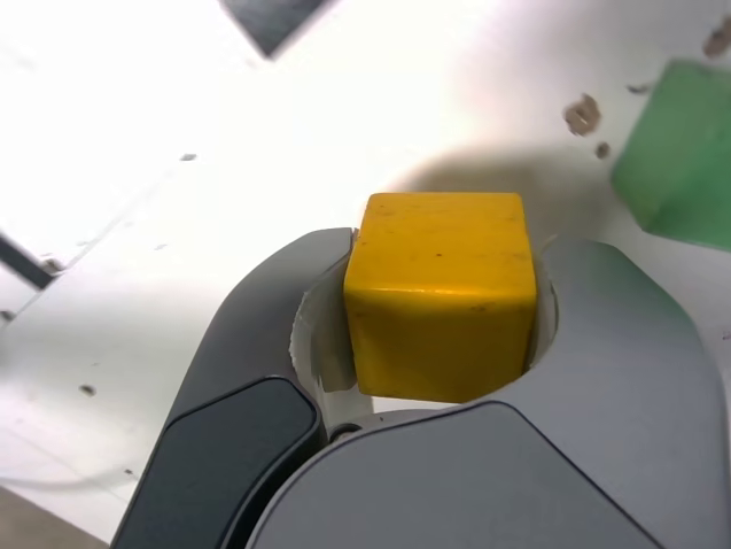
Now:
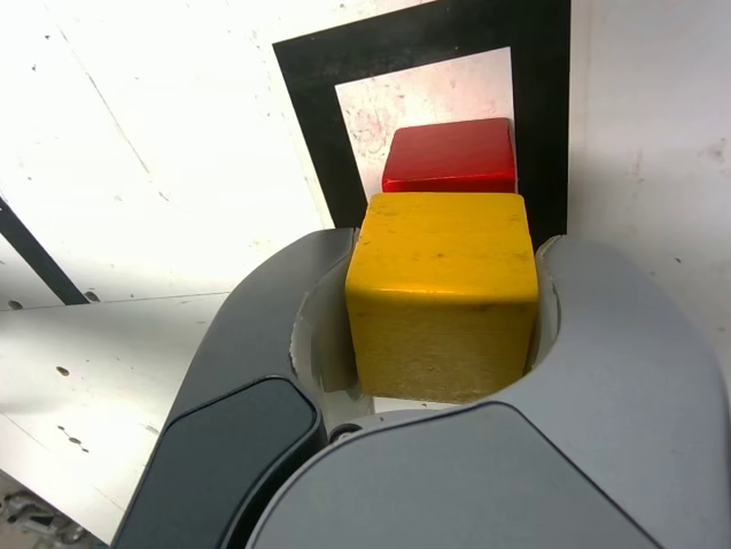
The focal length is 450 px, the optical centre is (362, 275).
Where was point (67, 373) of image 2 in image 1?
[93, 393]
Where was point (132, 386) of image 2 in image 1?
[153, 382]
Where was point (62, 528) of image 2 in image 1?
out of view
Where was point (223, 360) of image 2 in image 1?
on the gripper
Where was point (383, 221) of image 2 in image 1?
moved
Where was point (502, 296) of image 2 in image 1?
moved
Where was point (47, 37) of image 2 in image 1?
out of view
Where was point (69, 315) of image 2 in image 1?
[51, 305]
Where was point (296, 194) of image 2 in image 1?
out of view
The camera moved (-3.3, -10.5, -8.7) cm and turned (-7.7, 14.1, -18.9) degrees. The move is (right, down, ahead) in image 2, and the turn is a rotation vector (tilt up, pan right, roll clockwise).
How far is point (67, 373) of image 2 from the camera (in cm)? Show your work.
In image 1: (93, 393)
Lens distortion: small
With the camera's turn undone = (93, 393) rotated by (7.7, -14.1, 18.9) degrees = (-101, 218)
Parallax in x = -101 - 67 = -168 px
Pixels from centre = -101 - 362 = -463 px
Depth = (focal length × move right - pixels from centre × move ahead) / parallax = (450 × (-3.3) - (-463) × (-8.7)) / (-168) = (-1485 - 4028.1) / (-168) = -5513.1 / (-168) = 32.8 cm
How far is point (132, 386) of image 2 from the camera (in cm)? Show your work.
In image 1: (153, 382)
Lens distortion: small
With the camera's turn undone = (153, 382) rotated by (7.7, -14.1, 18.9) degrees = (-15, 229)
Parallax in y = 229 - 386 = -157 px
Pixels from centre = 229 - 275 = -46 px
Depth = (focal length × move down - pixels from centre × move ahead) / parallax = (450 × (-10.5) - (-46) × (-8.7)) / (-157) = (-4725 - 400.2) / (-157) = -5125.2 / (-157) = 32.6 cm
